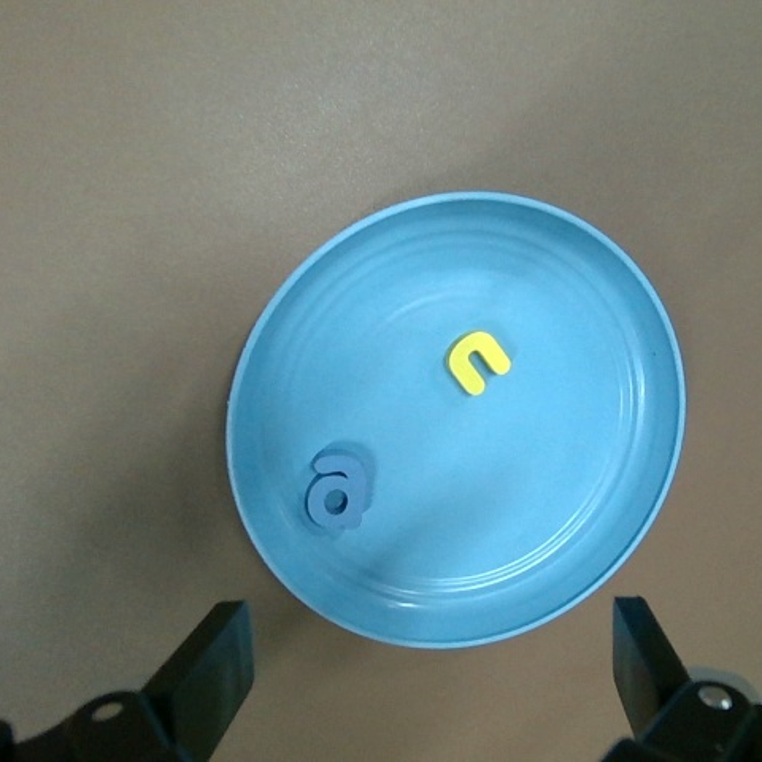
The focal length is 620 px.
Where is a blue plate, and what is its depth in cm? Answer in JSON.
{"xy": [456, 405], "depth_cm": 27.1}
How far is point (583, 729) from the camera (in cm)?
33.7
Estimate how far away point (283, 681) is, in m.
0.283
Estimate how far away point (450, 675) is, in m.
0.307
